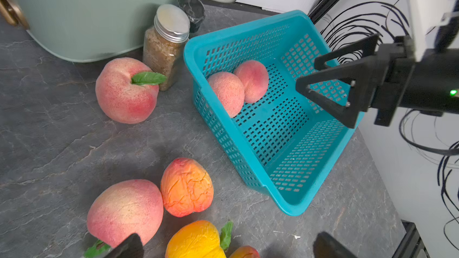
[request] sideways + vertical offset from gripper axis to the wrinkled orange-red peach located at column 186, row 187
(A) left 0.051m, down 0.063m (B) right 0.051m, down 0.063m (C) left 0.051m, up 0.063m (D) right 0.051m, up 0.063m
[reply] (A)
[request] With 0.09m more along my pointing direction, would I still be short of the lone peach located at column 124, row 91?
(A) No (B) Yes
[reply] (B)
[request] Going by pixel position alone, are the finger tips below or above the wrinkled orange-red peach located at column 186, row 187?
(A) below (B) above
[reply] (A)
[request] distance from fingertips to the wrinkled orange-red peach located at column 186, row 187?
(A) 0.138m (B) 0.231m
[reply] (A)
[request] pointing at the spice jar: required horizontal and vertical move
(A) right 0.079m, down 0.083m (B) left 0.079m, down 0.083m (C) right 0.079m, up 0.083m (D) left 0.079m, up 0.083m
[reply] (D)
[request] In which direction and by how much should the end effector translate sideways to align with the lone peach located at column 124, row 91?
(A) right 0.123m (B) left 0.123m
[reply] (B)
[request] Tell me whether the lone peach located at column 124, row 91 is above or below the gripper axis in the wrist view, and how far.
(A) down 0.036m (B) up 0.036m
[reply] (B)
